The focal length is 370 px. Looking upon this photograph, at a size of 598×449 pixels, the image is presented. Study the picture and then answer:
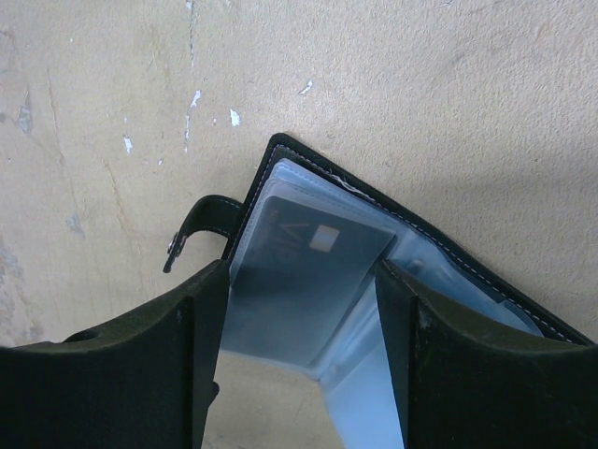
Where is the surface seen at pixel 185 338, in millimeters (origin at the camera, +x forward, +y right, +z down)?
(95, -31, 28)

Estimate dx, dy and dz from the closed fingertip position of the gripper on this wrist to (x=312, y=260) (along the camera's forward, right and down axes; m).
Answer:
(-0.005, 0.004, -0.004)

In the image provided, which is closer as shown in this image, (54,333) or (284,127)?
(284,127)

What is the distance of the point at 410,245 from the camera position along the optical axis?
0.140 m

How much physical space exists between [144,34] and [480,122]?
0.148 meters

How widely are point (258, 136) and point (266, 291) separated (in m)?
0.066

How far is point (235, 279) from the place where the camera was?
150mm

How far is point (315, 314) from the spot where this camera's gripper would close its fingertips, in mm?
23

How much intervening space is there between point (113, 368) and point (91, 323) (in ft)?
0.845

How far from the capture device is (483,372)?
60 mm

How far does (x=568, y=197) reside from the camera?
117mm

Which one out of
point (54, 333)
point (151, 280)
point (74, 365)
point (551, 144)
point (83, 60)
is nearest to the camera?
point (74, 365)

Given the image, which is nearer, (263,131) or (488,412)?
(488,412)

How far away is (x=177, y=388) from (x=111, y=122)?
0.158 meters

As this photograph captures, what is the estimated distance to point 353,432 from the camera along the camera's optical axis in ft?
0.535

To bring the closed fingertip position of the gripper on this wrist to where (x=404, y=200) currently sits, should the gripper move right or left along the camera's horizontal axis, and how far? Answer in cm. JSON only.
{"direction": "right", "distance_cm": 3.9}

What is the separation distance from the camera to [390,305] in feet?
0.412

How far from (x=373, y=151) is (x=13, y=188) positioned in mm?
260

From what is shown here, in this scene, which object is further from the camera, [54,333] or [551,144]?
[54,333]

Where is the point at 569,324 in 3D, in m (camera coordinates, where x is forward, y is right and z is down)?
(0.130, 0.095, 0.034)

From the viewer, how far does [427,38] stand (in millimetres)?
118

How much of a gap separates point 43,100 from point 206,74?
0.121m

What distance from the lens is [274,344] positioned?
16.9 cm

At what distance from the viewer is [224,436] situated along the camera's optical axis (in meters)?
0.253

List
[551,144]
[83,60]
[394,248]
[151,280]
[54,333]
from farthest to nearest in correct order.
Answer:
[54,333], [151,280], [83,60], [394,248], [551,144]

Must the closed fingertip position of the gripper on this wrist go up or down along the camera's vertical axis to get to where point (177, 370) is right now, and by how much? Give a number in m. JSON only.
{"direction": "down", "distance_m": 0.019}

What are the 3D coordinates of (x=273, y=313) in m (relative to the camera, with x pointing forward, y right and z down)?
(0.159, -0.014, 0.036)
